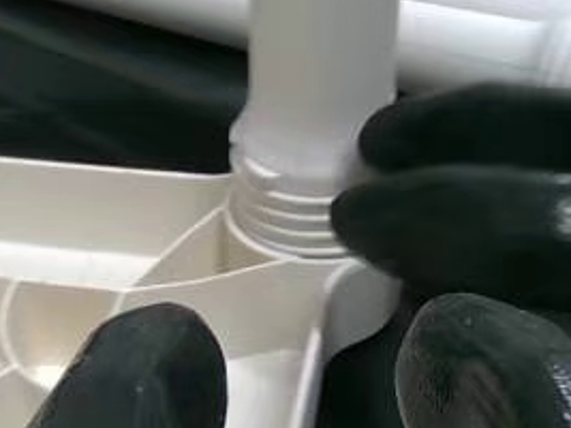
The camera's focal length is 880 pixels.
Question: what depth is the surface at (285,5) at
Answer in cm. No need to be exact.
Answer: It's roughly 22 cm from the lens.

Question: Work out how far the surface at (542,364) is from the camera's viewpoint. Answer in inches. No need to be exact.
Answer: Somewhere near 3 in.

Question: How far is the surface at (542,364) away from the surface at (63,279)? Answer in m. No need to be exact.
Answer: That's roughly 0.19 m.

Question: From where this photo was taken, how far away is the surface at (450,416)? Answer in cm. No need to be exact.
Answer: Roughly 8 cm from the viewpoint.

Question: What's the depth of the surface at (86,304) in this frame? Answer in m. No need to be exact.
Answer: The depth is 0.21 m.

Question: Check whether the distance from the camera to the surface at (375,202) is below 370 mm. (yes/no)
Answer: Yes

